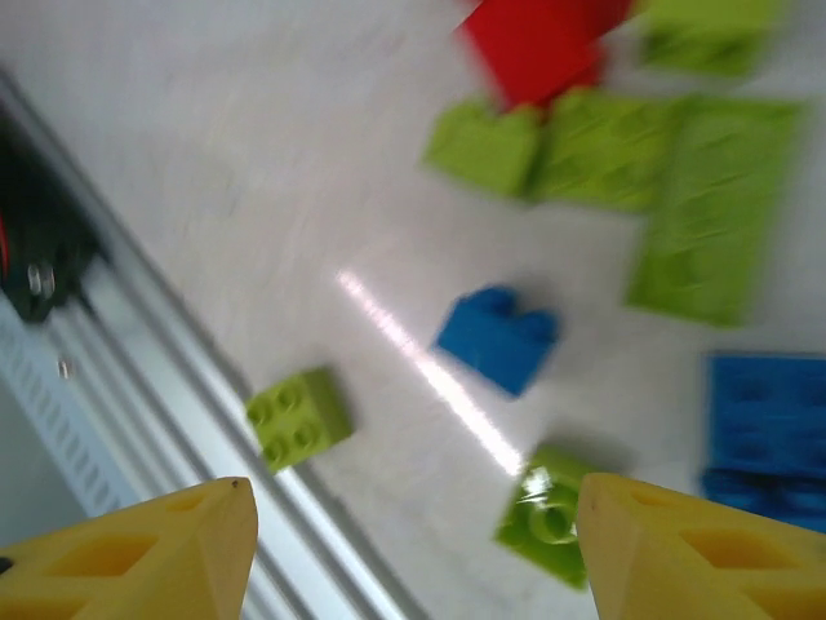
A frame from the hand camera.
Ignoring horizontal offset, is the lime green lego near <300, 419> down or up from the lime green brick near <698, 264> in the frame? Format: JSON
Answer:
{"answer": "down"}
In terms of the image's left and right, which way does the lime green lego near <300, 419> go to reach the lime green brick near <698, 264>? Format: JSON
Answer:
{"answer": "right"}
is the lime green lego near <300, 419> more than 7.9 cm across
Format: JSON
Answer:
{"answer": false}
